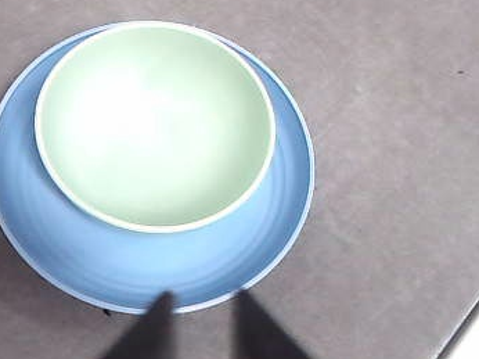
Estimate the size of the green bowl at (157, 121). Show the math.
Actual size ≈ 14.5 cm
Opposite edges: (35, 126), (274, 126)
Apparent size = 274 - 35 = 239 px
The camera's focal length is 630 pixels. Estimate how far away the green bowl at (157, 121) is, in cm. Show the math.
Depth = focal length × actual size / apparent size = 630 × 14.5 / 239 = 38.2 cm
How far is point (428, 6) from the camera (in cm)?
50.9
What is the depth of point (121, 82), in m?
0.411
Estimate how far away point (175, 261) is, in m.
0.373
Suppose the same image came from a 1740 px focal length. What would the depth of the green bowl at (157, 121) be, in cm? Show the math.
Depth = focal length × actual size / apparent size = 1740 × 14.5 / 239 = 105.6 cm
